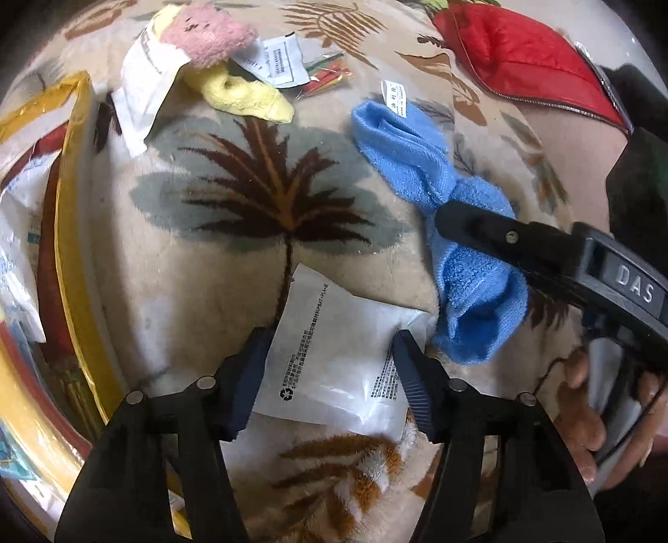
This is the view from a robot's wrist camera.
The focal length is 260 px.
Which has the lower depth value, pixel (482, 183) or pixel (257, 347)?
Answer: pixel (257, 347)
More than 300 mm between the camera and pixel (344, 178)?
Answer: No.
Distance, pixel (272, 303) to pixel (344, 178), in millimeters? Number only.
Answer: 82
